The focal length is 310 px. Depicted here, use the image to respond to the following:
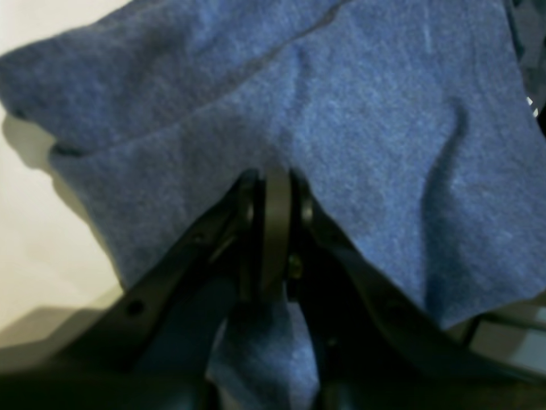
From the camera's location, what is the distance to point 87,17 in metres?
0.113

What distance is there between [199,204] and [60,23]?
79mm

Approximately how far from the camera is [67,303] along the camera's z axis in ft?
0.344

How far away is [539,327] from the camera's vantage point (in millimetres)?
181

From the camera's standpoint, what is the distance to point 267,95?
128 mm

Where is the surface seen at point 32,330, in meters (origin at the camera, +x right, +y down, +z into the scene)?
(-0.079, 0.041, 0.100)

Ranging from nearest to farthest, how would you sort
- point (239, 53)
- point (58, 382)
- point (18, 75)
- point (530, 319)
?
point (58, 382), point (18, 75), point (239, 53), point (530, 319)

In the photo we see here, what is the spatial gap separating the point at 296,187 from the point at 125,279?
0.230ft

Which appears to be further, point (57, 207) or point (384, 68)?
point (384, 68)

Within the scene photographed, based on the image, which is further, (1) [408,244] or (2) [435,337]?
(1) [408,244]

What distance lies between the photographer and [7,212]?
98 millimetres

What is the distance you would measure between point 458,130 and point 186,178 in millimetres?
157

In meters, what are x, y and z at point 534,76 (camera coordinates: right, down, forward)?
(0.209, -0.103, 0.243)

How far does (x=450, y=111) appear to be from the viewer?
0.180 meters

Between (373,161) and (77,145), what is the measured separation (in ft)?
0.418

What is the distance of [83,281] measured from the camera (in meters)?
0.107

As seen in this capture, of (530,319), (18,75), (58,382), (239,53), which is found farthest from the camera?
(530,319)

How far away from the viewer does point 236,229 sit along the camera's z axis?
0.089m

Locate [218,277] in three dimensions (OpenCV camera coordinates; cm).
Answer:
(-1.5, 1.9, 8.2)

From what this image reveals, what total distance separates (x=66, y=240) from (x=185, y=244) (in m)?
0.054

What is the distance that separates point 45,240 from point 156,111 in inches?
2.25

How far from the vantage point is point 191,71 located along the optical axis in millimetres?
120

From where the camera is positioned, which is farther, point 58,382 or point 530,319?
point 530,319
